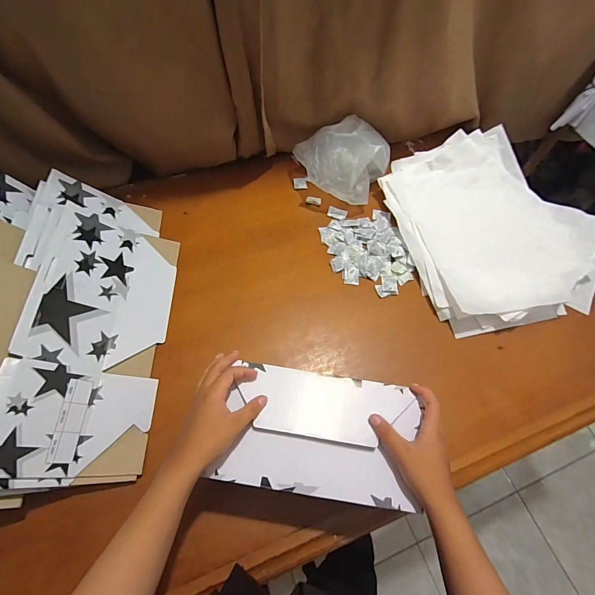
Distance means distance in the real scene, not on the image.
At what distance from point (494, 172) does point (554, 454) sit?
111.3cm

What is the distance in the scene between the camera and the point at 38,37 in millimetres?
455

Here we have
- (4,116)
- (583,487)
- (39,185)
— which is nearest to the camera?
(4,116)

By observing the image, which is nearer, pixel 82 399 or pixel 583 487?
pixel 82 399

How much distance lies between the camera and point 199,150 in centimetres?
70.9

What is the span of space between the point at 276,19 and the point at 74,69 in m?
0.32

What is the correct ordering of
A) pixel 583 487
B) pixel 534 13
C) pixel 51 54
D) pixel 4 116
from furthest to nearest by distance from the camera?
pixel 583 487 > pixel 534 13 > pixel 4 116 > pixel 51 54

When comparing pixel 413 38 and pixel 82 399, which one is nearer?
pixel 82 399

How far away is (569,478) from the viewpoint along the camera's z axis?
119.3 cm

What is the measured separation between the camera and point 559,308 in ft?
2.12

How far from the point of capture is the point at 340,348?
60.2 centimetres

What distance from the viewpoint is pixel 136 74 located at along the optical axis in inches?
20.84

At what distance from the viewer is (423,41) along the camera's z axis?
23.98 inches

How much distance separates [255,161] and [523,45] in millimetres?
632

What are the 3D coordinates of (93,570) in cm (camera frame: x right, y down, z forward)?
(-18.3, 24.5, 30.6)

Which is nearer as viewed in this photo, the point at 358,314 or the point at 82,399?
the point at 82,399

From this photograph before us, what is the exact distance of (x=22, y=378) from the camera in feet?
1.47

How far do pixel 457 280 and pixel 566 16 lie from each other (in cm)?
59.6

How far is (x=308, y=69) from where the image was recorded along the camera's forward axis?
0.64m

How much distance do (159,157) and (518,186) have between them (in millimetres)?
761

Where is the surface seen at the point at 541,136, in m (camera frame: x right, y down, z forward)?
(0.705, -0.466, 0.982)

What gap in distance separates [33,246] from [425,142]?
2.864ft

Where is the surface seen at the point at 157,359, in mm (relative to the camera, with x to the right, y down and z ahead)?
(-236, 104, 574)
